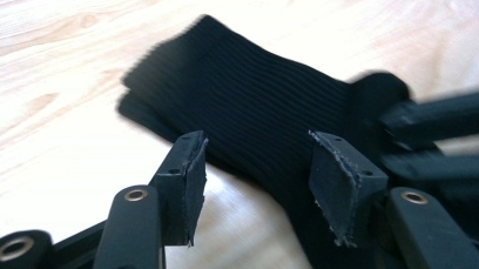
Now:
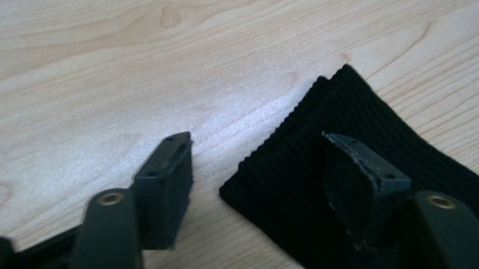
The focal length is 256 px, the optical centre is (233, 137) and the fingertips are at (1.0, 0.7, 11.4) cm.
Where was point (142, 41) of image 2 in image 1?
[66, 37]
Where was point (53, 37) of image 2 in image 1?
out of view
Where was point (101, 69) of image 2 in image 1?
[33, 57]
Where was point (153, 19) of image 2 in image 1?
[76, 23]
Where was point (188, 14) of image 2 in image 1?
[103, 17]
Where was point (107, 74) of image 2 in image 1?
[37, 60]
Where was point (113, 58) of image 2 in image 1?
[43, 49]
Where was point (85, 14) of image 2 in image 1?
[24, 27]
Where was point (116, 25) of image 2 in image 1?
[47, 30]
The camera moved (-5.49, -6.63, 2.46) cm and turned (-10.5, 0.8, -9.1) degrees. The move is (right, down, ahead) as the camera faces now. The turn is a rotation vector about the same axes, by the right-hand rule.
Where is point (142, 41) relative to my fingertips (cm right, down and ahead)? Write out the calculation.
Same point in image 1: (66, 37)
Lens distortion: small
Corrected for the turn = (66, 37) rotated by (10.5, -0.8, 9.1) degrees = (67, -53)
Shift in y = -53 - 41 = -94 px
Pixels from centre = -53 - 137 = -190 px
Depth = (focal length * move down - pixels from centre * move ahead) / shift = (256 * (-6.63) - (-190) * 2.46) / (-94) = (-1697.28 - (-467.4)) / (-94) = -1229.88 / (-94) = 13.1 cm
Right of the camera = (x - centre x) * depth / focal length = (142 - 233) * 13.1 / 256 = -4.7 cm
Down from the camera = (y - centre y) * depth / focal length = (41 - 137) * 13.1 / 256 = -4.9 cm
From the fingertips = (right, down, depth) - fingertips = (-4.7, -4.9, 13.1) - (1.0, 0.7, 11.4) = (-5.7, -5.6, 1.7) cm
Is that point where the fingertips would close? no
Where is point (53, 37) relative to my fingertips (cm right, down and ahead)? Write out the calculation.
Same point in image 1: out of view, so can't triangulate
Depth: about 12.4 cm
Right of the camera: about -8.9 cm
Down from the camera: about -4.9 cm
From the fingertips = (right, down, depth) - fingertips = (-8.9, -4.9, 12.4) - (1.0, 0.7, 11.4) = (-9.9, -5.6, 1.0) cm
Is that point where the fingertips would close? no
